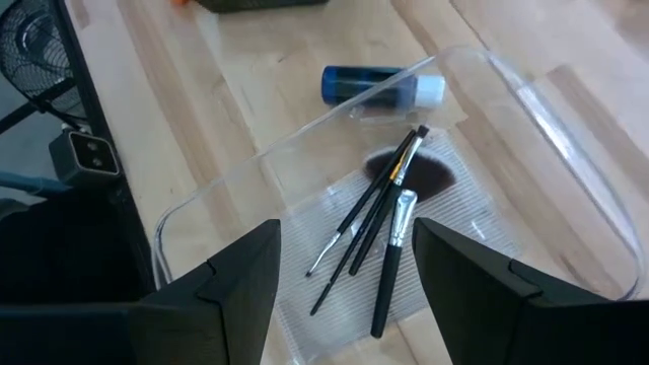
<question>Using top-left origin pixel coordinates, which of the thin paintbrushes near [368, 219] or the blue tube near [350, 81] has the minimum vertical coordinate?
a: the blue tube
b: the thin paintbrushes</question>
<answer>a</answer>
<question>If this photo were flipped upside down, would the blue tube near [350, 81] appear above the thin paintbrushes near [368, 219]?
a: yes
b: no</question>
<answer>b</answer>
